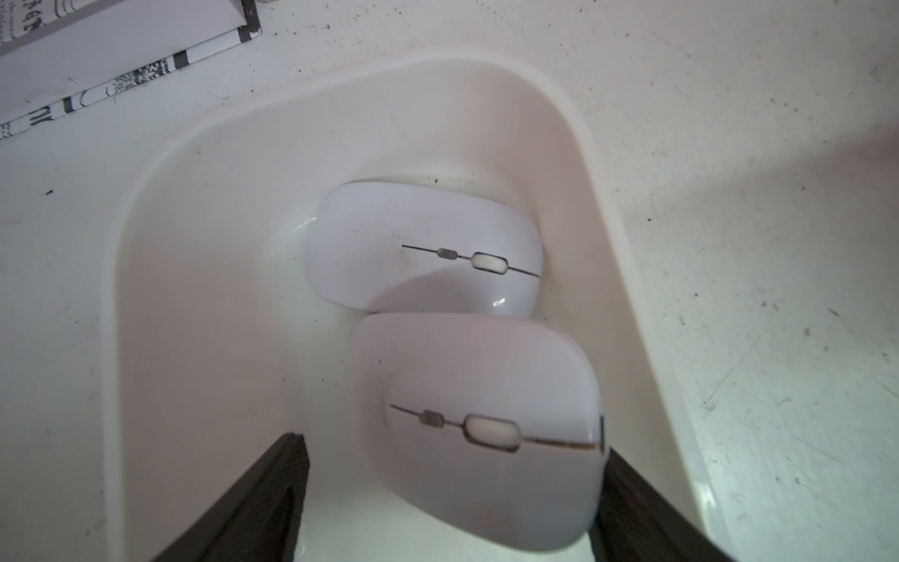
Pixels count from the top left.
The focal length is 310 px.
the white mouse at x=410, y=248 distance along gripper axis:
6.2 cm
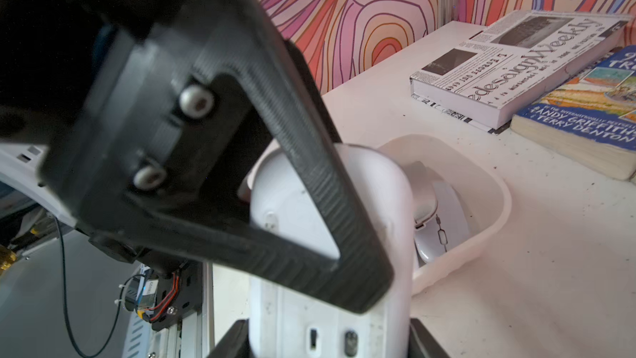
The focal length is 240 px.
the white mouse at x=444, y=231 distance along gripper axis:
15.5 cm
